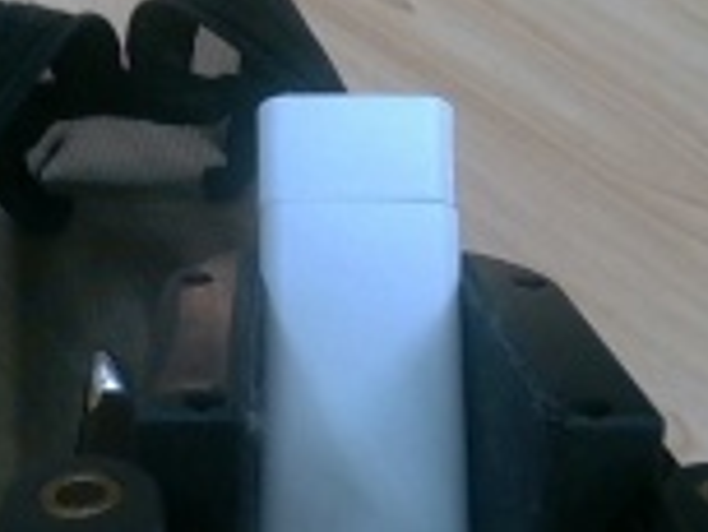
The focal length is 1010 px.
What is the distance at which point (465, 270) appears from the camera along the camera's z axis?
0.351ft

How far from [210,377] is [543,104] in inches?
7.74

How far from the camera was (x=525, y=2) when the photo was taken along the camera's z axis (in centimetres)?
28.0

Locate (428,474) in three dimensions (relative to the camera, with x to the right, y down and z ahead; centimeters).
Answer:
(0.7, 1.9, 9.5)

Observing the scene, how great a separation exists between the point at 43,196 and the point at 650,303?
0.450ft

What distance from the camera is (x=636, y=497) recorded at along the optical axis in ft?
0.254

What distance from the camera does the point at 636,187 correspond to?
0.252 metres

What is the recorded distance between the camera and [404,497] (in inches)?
3.69

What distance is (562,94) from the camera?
264mm

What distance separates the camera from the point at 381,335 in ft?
0.327

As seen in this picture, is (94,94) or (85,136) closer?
(94,94)

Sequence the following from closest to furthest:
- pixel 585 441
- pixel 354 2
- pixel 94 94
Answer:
1. pixel 585 441
2. pixel 94 94
3. pixel 354 2

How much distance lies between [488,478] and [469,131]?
6.75 inches

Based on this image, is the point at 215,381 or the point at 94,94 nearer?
the point at 215,381

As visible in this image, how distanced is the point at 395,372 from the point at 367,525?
0.015m

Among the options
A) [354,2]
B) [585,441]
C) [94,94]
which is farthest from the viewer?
[354,2]

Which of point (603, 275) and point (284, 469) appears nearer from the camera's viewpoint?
point (284, 469)

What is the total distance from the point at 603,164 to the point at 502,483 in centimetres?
18.0

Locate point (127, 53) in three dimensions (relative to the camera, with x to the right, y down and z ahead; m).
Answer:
(-0.044, -0.041, 0.191)

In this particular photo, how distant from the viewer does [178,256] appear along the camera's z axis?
8.58 inches

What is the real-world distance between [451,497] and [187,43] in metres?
0.123

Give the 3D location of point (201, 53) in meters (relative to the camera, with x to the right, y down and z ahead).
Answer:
(-0.030, -0.041, 0.194)

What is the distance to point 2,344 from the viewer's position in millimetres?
199
